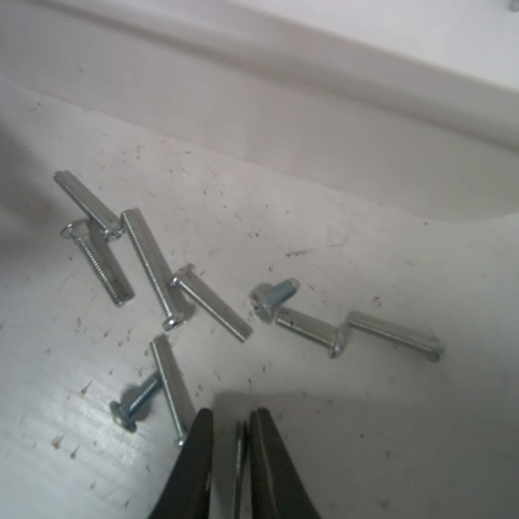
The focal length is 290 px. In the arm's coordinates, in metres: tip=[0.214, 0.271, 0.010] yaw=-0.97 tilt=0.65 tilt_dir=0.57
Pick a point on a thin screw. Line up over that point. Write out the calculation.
Thin screw: at (239, 449)
Spot straight below the gripper: (230, 418)
Offset right in the picture ≈ 0.002 m
Offset up in the picture ≈ -0.009 m
Picture right, in the arm's axes = (cos(yaw), sin(yaw)) = (cos(-0.97), sin(-0.97)) = (0.565, -0.825)
Picture up, in the arm's axes = (-sin(yaw), cos(yaw)) = (0.825, 0.565)
Move = offset right · picture right + offset up · picture up = 0.002 · (0.565, -0.825) + (-0.009) · (0.825, 0.565) = (-0.006, -0.007) m
Target = tip + move = (0.214, 0.271) + (-0.006, -0.007) = (0.208, 0.264) m
Distance to move = √((-0.006)² + (-0.007)²) = 0.009 m
Already lined up (within 0.02 m)? 0.009 < 0.02, so yes
